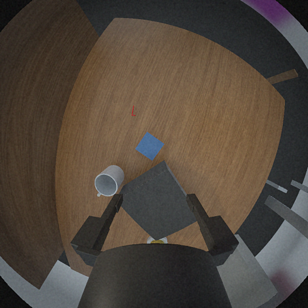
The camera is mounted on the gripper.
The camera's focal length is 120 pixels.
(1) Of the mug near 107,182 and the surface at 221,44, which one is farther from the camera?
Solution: The surface at 221,44
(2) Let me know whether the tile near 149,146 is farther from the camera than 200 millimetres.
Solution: Yes
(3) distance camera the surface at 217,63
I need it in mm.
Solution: 321 millimetres
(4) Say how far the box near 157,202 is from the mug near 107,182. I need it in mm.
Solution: 183 millimetres
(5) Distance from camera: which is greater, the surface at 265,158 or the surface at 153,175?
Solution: The surface at 265,158
